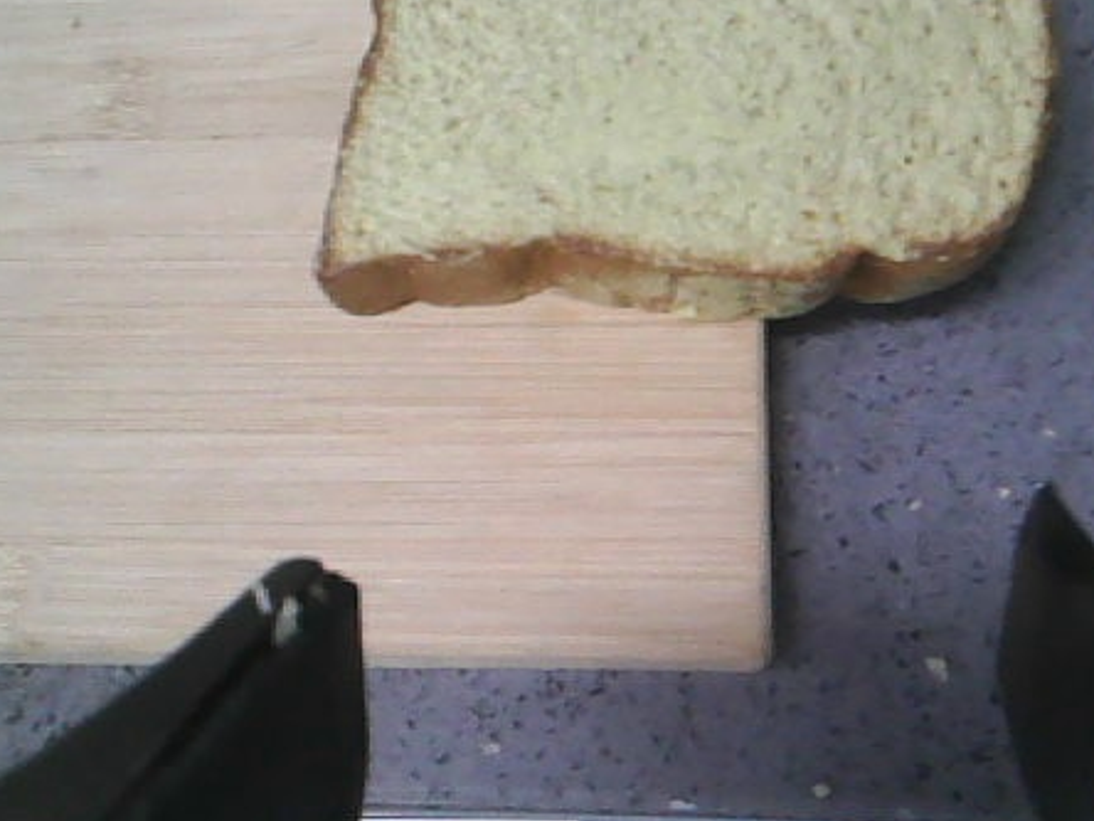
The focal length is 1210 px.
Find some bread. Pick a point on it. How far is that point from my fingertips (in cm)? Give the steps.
Where the fingertips would meet: at (681, 637), depth: about 11.7 cm
Bread: at (696, 75), depth: about 24.4 cm
Ahead = object depth - fingertip depth = 24.4 - 11.7 = 12.7 cm
Right of the fingertips: about 0.6 cm
Down from the fingertips: about -7.8 cm
Total distance = sqrt(ahead^2 + right^2 + down^2) = sqrt(12.7^2 + 0.6^2 + (-7.8)^2) = 14.9 cm
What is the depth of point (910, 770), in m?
0.216
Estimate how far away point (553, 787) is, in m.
0.220
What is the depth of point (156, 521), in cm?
23.3
